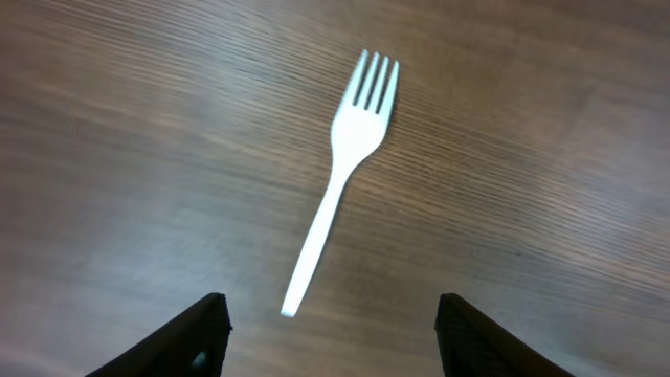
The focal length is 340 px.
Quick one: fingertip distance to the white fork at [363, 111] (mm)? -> 109
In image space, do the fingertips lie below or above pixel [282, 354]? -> above
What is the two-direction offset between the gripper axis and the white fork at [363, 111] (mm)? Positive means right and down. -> (15, -31)
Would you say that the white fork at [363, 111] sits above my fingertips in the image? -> yes
